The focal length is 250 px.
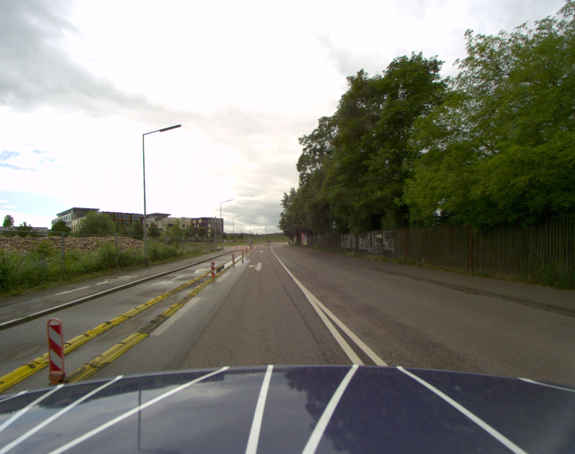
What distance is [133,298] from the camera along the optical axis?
761 cm

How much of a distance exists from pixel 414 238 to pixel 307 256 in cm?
1167

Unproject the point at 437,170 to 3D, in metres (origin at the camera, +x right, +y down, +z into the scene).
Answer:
(5.89, -2.23, 10.52)

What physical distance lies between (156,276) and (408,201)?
1186cm

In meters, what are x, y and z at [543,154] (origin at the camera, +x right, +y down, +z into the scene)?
(5.67, -1.58, 6.09)

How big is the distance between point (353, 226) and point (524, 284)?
14.4 metres

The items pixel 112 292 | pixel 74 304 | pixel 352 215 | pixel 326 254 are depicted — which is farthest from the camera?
pixel 326 254

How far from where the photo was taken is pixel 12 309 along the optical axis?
600cm

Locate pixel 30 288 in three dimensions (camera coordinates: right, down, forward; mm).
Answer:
(-8787, 2108, 7900)

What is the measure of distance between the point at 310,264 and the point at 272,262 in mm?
3051

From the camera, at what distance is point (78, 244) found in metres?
22.0

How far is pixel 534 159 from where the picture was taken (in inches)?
244

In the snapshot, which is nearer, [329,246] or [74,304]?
[74,304]

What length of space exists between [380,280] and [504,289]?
3819mm

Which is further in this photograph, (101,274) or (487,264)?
(101,274)

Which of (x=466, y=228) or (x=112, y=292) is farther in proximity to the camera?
(x=466, y=228)

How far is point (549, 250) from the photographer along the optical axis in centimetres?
824

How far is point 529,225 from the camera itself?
842 centimetres

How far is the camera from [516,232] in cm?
924

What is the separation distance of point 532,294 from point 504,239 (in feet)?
8.63

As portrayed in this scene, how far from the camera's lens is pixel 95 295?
7.69 m

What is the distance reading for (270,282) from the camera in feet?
33.5

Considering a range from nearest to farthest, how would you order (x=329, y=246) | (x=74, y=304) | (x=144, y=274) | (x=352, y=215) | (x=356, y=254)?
(x=74, y=304) < (x=144, y=274) < (x=352, y=215) < (x=356, y=254) < (x=329, y=246)
